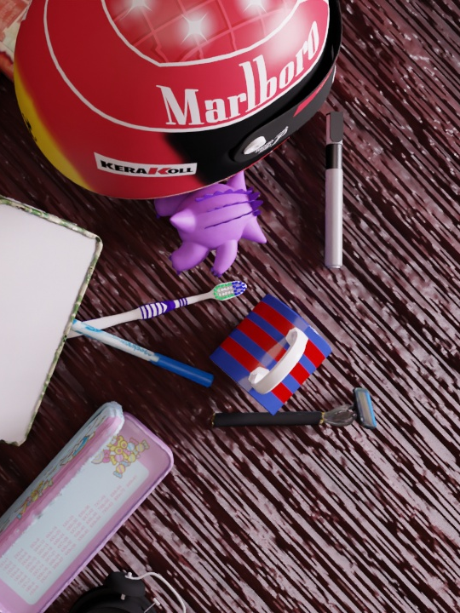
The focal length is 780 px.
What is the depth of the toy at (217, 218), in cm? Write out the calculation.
Opposite edges: (170, 259), (261, 229)
Physical span ~ 8.5 cm
Span in pixels = sqrt((261 - 170)**2 + (259 - 229)**2) = 96 px
Distance = focal length * physical span / span in pixels = 780 * 8.5 / 96 = 69.1 cm
